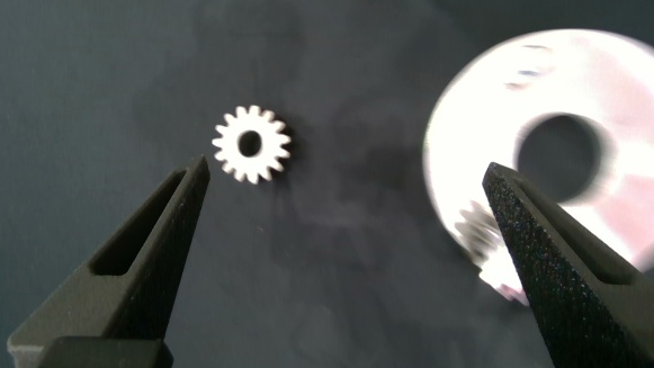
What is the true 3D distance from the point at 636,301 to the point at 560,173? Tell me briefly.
My estimate is 14.8 centimetres.
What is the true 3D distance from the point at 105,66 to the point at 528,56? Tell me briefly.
My estimate is 25.1 centimetres.
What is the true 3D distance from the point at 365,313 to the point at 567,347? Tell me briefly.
My estimate is 14.7 centimetres.
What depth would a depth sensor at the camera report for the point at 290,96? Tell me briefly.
Its depth is about 21.5 centimetres.
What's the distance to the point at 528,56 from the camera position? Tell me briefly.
Somewhere near 19.4 centimetres.
